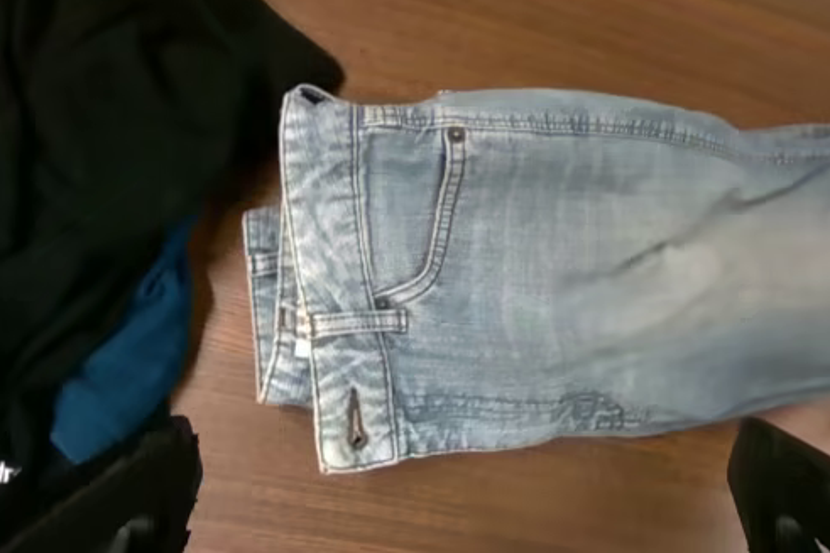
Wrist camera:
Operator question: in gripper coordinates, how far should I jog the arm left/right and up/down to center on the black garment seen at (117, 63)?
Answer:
left by 0.17 m / up by 0.04 m
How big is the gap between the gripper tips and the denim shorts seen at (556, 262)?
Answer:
approx. 0.24 m
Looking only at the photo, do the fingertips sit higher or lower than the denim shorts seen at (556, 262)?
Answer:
lower
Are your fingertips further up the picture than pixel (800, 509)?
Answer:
yes
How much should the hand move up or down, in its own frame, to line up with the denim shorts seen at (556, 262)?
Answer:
down by 0.08 m
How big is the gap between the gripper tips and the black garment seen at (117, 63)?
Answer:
approx. 0.28 m
